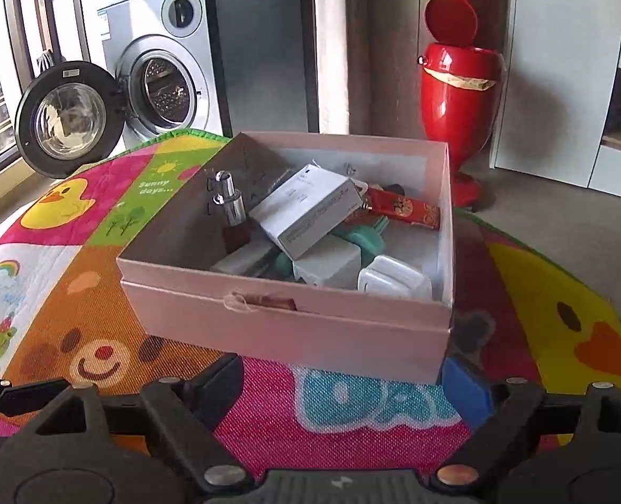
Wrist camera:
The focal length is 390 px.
<question>How far from the camera would you say the pink cardboard box at column 294, row 321 is, in centimetres? A rough figure will do. Write numbers in words.</question>
<answer>twenty-one centimetres</answer>
<question>How far from the camera would you say the red packet at column 403, row 210 is, in centimetres? A rough figure will do. Write numbers in words.</question>
<answer>thirty-two centimetres</answer>
<question>How far from the camera would you say the chrome fitting at column 229, row 200 is, in centimetres? A rough figure will do. Write numbers in words.</question>
<answer>twenty-eight centimetres</answer>
<question>How far from the camera would you say the washing machine at column 162, row 68 is, in centimetres? A rough figure will do. Write numbers in words.</question>
<answer>one hundred forty-one centimetres</answer>
<question>How far from the camera would you say the cartoon play mat at column 378, row 411 is, in centimetres? A rough figure will do. Write numbers in words.</question>
<answer>twenty-one centimetres</answer>
